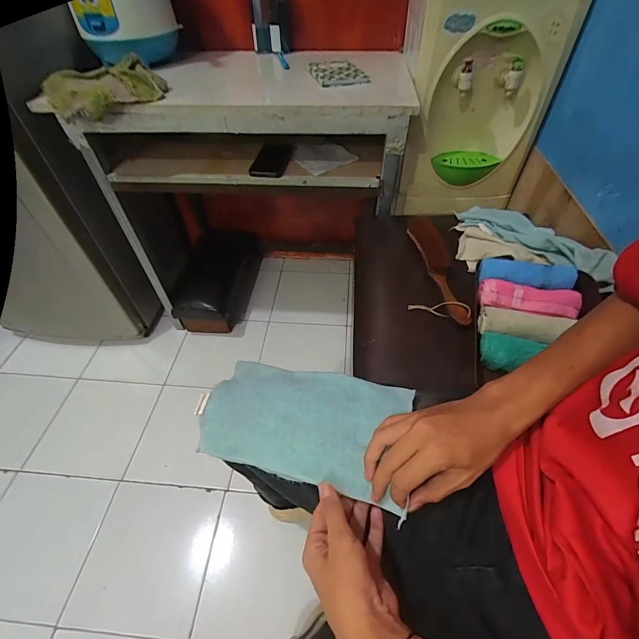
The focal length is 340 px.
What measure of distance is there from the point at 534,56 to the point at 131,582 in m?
1.494

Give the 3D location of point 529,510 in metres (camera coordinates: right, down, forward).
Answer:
(0.171, 0.156, 0.273)

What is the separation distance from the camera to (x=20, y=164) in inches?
30.60

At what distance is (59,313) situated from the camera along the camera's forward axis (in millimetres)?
1146

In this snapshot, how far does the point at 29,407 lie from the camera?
106.5 cm

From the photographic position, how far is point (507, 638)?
0.832ft

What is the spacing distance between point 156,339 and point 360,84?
3.478 feet

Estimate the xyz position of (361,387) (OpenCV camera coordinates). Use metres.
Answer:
(0.051, 0.082, 0.402)

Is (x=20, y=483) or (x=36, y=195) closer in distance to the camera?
(x=36, y=195)

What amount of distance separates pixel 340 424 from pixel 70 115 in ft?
2.643

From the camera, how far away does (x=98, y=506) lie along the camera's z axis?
911mm

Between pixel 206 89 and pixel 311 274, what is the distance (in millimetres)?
778

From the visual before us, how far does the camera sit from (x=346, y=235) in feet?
5.079

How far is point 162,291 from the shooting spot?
115.9 centimetres

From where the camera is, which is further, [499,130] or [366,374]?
[499,130]

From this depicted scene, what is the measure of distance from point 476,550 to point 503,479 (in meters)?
0.065

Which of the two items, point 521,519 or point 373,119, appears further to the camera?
point 373,119

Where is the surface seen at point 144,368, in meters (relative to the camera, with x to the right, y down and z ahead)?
(-0.632, 0.178, 1.213)

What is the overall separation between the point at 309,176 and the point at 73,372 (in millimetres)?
1060

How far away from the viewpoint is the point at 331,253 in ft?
5.028

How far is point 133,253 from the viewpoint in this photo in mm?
1015

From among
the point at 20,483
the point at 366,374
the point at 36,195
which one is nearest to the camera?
the point at 366,374

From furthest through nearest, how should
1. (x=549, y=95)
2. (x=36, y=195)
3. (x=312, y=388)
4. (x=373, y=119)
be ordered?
(x=36, y=195) → (x=549, y=95) → (x=373, y=119) → (x=312, y=388)
